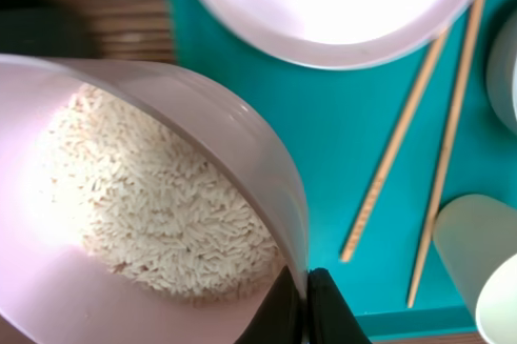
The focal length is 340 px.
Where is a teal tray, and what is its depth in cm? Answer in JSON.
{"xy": [331, 109], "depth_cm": 23.1}
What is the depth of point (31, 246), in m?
0.127
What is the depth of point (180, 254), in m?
0.143
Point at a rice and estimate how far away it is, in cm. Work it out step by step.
Pixel: (164, 222)
Edges: (52, 120), (247, 295)
Span in the image = √((247 - 52)² + (295 - 120)²) = 262 px
Real span ≈ 9.8 cm
Depth = focal length × real span / span in the image = 340 × 9.8 / 262 = 12.7 cm
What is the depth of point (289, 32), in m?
0.204
